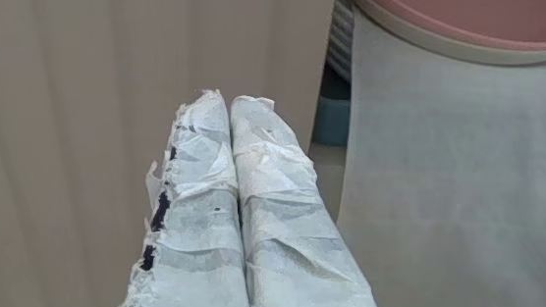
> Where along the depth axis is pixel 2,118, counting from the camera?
40.9 cm.
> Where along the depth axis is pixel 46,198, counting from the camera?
46.5 cm.
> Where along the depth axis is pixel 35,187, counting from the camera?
45.8 cm.
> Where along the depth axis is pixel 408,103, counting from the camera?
45.6 cm.
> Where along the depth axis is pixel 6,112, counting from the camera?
40.5 cm.
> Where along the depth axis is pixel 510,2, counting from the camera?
51.6 cm.
